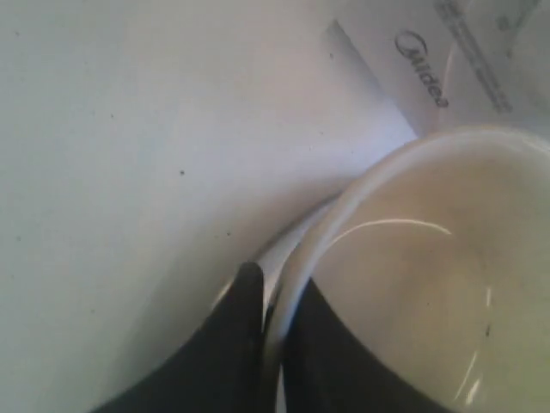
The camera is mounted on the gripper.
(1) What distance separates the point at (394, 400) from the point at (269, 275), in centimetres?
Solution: My estimate is 11.7 cm.
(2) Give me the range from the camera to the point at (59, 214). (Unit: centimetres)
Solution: Depth: 14.2 cm.
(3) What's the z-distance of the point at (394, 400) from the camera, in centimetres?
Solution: It's about 6.2 cm away.
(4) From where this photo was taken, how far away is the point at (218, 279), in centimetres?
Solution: It's roughly 16.9 cm from the lens.
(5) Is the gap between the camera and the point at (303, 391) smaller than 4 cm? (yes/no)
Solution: no
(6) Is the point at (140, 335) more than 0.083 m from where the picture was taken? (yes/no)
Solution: yes
